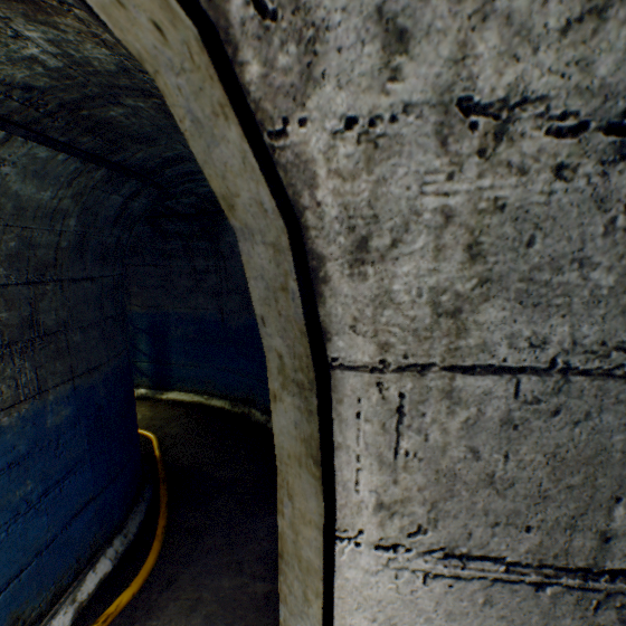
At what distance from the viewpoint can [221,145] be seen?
0.47 meters

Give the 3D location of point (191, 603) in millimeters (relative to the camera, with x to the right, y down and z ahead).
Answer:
(-865, 2068, 2424)

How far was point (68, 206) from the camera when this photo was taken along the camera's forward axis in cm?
213

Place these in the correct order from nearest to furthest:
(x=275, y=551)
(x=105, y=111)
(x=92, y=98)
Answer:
1. (x=92, y=98)
2. (x=105, y=111)
3. (x=275, y=551)

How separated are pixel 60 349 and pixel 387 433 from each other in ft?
8.08

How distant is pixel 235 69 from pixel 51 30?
3.48ft

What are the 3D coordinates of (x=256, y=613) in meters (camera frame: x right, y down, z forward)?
(-0.39, 2.08, 2.37)

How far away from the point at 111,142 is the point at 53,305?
108 centimetres

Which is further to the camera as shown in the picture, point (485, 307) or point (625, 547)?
point (625, 547)

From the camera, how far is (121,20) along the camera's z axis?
423 mm

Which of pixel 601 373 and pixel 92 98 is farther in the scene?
pixel 92 98

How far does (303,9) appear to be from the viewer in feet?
1.20

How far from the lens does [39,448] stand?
2.09m

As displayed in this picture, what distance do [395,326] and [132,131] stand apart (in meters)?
1.98

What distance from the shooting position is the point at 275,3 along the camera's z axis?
14.4 inches

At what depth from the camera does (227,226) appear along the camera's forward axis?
4.81 metres

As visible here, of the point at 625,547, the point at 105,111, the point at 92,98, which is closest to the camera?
the point at 625,547

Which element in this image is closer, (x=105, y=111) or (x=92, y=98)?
(x=92, y=98)

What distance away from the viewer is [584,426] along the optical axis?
54 cm

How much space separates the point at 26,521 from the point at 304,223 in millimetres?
2633

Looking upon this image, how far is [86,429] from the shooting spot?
8.21 feet

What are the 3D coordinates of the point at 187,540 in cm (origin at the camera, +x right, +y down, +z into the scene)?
(-109, 198, 297)

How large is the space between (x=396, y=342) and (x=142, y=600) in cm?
308
